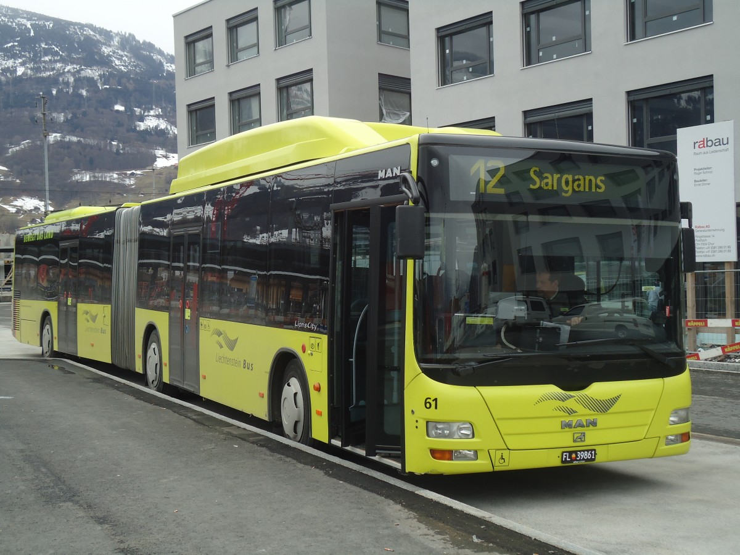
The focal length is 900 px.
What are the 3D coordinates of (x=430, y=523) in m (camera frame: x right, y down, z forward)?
(0.40, 1.65, 6.03)

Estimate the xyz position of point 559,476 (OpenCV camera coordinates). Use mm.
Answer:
(1678, 1766, 7961)

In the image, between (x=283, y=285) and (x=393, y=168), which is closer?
(x=393, y=168)

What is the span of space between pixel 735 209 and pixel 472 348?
1432cm

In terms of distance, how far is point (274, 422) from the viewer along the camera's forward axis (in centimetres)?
1000

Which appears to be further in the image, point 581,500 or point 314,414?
point 314,414

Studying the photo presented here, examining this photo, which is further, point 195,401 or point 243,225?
point 195,401

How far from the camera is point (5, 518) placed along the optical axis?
624 cm

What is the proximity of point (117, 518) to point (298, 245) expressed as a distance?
351cm

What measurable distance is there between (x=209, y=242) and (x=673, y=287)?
619 centimetres

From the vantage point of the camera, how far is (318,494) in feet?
22.6

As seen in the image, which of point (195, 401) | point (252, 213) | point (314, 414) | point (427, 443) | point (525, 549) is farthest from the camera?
point (195, 401)

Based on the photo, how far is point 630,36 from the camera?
21.8 meters

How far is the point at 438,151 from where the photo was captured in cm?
690

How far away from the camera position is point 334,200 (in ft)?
27.0

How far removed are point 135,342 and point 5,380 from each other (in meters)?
2.46

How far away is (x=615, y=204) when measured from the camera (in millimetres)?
7254

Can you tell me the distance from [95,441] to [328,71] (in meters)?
22.4

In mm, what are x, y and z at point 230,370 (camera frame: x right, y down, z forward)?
(-1673, 1112, 10773)

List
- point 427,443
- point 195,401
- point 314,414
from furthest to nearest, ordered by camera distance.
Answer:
1. point 195,401
2. point 314,414
3. point 427,443

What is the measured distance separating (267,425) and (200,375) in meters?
1.38

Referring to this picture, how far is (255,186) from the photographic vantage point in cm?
1020

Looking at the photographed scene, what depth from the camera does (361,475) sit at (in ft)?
24.8
